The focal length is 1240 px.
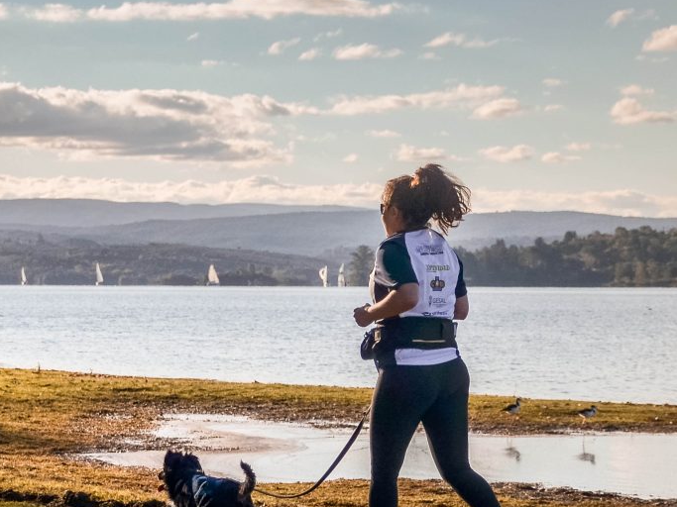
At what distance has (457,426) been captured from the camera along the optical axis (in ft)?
30.8

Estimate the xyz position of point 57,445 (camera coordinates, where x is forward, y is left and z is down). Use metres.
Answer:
(29.35, 6.80, 4.65)

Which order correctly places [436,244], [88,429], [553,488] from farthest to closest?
[88,429], [553,488], [436,244]

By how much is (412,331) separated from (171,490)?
3.84 m

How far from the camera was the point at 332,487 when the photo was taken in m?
23.1

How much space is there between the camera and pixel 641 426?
36.4m

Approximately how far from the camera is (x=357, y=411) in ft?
125

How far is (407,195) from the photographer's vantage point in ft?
31.0

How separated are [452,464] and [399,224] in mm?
1896

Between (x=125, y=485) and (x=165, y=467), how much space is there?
1052 centimetres

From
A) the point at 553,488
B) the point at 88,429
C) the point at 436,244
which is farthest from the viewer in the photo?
the point at 88,429

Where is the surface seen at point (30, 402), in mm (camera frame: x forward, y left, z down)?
(38788, 9873, 4775)

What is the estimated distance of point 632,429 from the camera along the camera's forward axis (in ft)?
118

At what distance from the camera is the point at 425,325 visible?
30.2 feet

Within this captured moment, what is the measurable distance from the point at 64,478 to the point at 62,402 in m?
17.7

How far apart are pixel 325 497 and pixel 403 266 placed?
12950mm

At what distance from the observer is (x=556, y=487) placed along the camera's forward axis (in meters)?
24.8

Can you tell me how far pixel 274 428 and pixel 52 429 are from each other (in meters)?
6.22

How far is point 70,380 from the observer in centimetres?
4630

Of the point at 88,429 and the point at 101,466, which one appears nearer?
the point at 101,466

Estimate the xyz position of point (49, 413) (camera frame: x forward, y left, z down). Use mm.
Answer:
(36435, 8700, 4811)

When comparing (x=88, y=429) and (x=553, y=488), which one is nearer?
(x=553, y=488)

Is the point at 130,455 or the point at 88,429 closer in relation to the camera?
the point at 130,455
